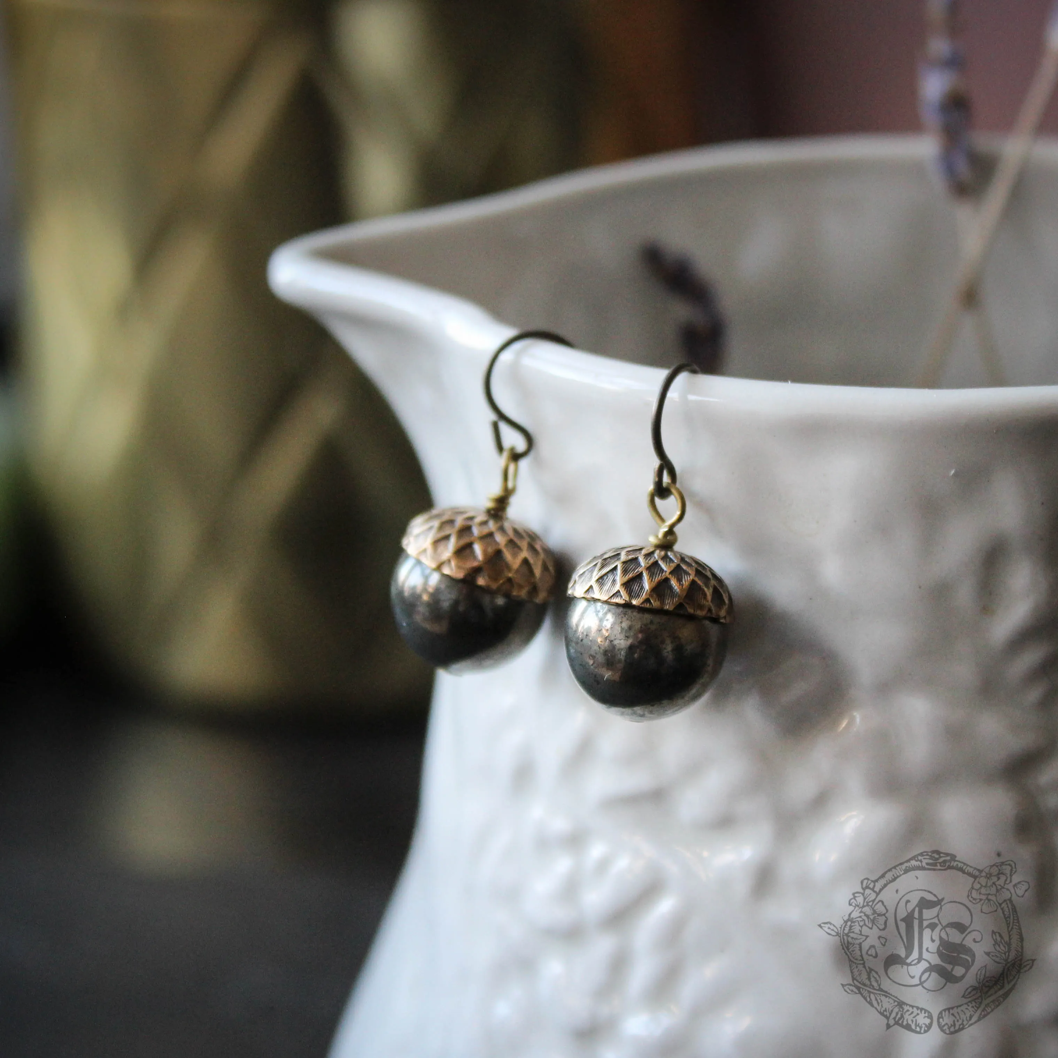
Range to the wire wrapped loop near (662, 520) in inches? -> Approximately 6.4 inches
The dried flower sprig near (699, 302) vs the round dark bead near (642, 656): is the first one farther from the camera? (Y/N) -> Y
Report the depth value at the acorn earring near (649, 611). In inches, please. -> Approximately 6.3 inches
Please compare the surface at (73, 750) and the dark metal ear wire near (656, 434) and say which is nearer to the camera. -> The dark metal ear wire near (656, 434)
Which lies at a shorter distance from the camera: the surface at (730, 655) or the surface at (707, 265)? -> The surface at (730, 655)
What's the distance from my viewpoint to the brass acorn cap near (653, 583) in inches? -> Approximately 6.3 inches
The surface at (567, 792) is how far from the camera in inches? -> Approximately 6.9 inches
